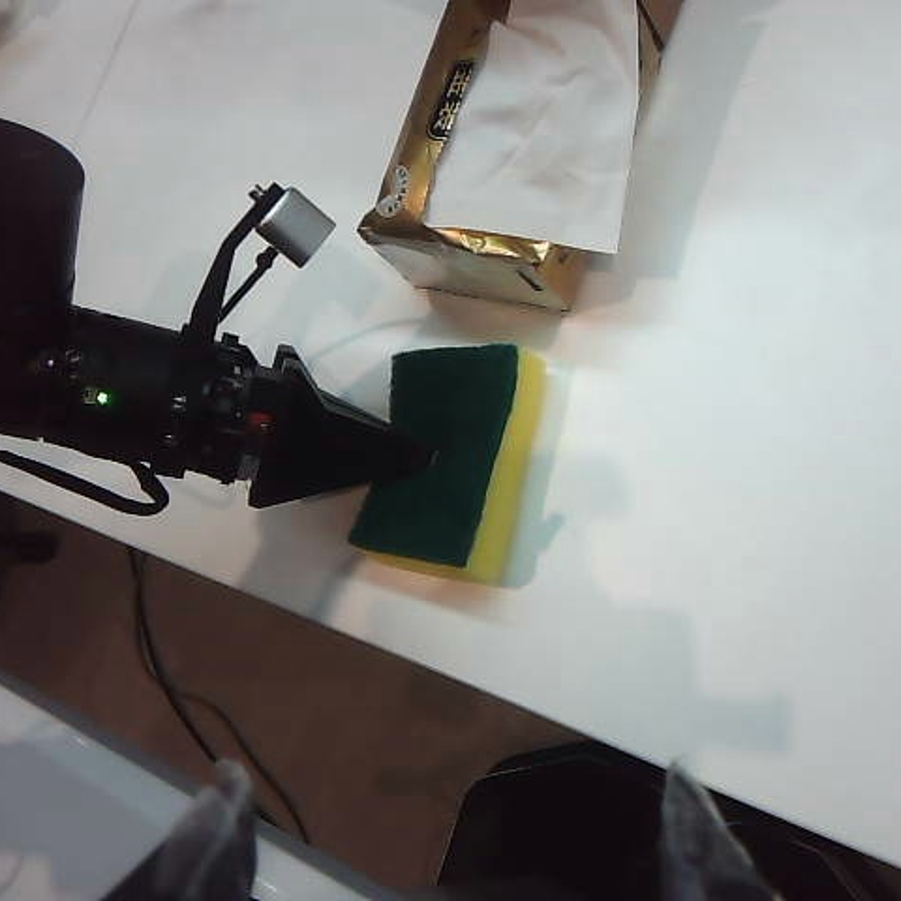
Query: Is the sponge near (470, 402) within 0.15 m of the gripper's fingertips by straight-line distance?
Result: No
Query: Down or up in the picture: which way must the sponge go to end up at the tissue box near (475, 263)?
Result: Up
